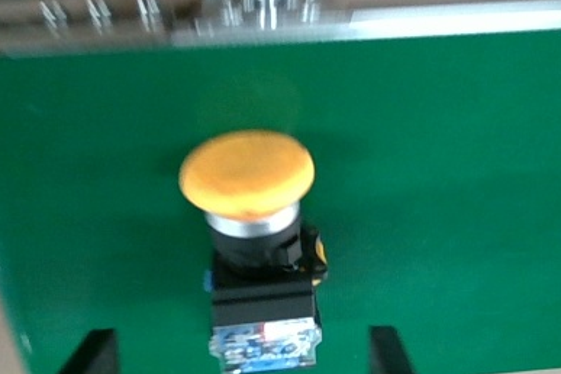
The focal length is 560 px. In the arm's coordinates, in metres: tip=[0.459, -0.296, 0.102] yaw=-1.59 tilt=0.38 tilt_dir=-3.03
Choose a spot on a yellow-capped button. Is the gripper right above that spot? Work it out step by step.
Yellow-capped button: pixel (252, 225)
Going straight down, the gripper lands at: (244, 316)
Error right in the image ≈ 0.003 m
Error up in the image ≈ 0.028 m
Image right, in the arm's axes = (cos(yaw), sin(yaw)) = (cos(-1.59), sin(-1.59)) = (-0.019, -1.000)
Image up, in the arm's axes = (-sin(yaw), cos(yaw)) = (1.000, -0.019)
Move = error right · image right + error up · image up = 0.003 · (-0.019, -1.000) + 0.028 · (1.000, -0.019) = (0.028, -0.004) m
New position = tip + move = (0.459, -0.296) + (0.028, -0.004) = (0.487, -0.300) m
Length of the move = √(0.028² + (-0.004)²) = 0.028 m
Lined up (within 0.02 m)? 0.028 ≥ 0.02, so no
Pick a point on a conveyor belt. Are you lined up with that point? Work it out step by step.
Conveyor belt: pixel (535, 205)
Going straight down, the gripper lands at: (244, 316)
Error right in the image ≈ 0.103 m
Error up in the image ≈ 0.019 m
Image right, in the arm's axes = (cos(yaw), sin(yaw)) = (cos(-1.59), sin(-1.59)) = (-0.019, -1.000)
Image up, in the arm's axes = (-sin(yaw), cos(yaw)) = (1.000, -0.019)
Move = error right · image right + error up · image up = 0.103 · (-0.019, -1.000) + 0.019 · (1.000, -0.019) = (0.017, -0.103) m
New position = tip + move = (0.459, -0.296) + (0.017, -0.103) = (0.476, -0.399) m
Length of the move = √(0.017² + (-0.103)²) = 0.104 m
Lined up (within 0.02 m)? 0.104 ≥ 0.02, so no
